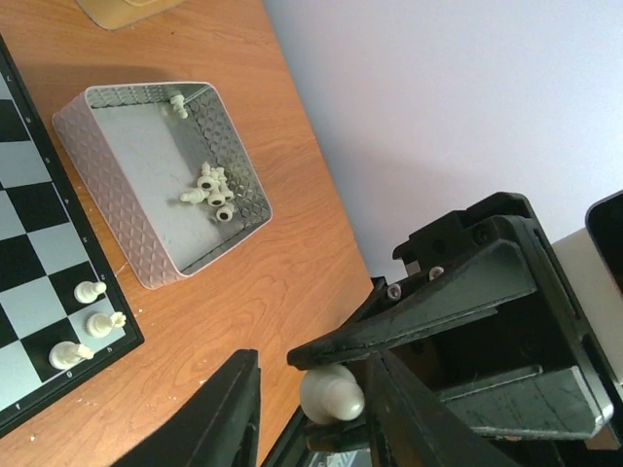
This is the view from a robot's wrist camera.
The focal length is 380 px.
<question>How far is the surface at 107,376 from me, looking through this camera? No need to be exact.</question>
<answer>11 inches</answer>
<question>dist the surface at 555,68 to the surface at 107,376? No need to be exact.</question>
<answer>30 inches</answer>
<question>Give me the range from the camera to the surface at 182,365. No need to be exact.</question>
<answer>14 inches</answer>
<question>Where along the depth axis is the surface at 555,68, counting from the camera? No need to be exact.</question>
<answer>24 inches</answer>
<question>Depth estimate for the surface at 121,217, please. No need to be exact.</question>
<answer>12 inches</answer>
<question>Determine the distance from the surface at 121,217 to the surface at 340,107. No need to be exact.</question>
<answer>22 inches</answer>
